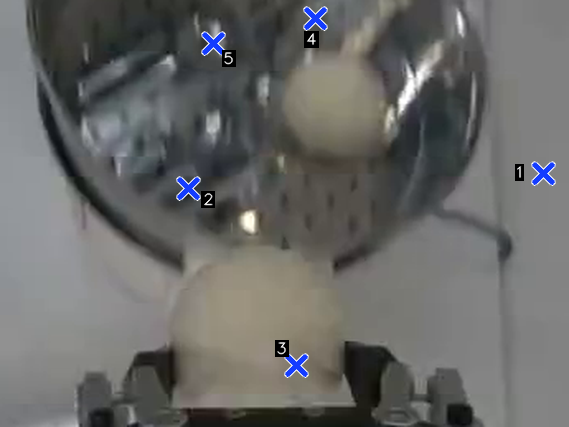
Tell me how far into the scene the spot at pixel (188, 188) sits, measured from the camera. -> Around 358 millimetres
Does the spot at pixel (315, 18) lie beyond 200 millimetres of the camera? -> Yes
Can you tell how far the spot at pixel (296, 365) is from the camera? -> Around 178 millimetres
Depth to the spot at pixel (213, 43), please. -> Around 406 millimetres
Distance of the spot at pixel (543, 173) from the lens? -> Around 649 millimetres
